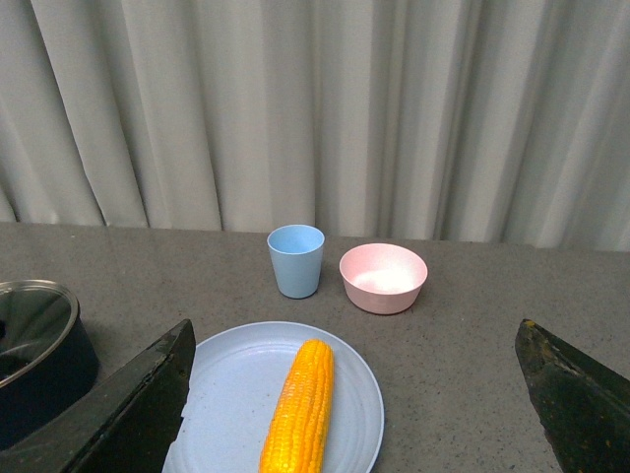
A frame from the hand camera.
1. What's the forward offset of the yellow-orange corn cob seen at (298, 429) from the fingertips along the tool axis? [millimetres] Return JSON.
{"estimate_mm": 127}
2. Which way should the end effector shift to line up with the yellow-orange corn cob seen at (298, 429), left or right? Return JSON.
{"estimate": "left"}
